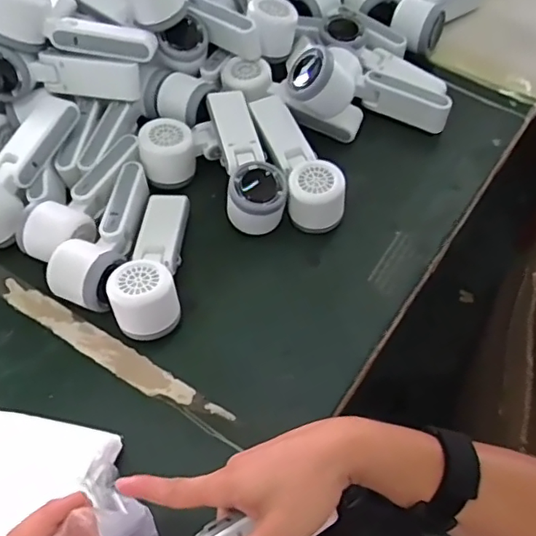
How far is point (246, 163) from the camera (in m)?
0.570
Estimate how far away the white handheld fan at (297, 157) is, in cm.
60.5
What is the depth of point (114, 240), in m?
0.529
